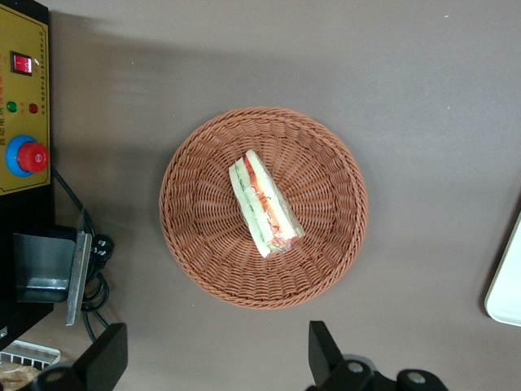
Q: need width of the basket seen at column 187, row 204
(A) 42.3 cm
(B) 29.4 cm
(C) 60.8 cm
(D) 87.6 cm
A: B
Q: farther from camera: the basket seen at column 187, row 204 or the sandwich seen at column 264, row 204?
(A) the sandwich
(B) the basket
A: B
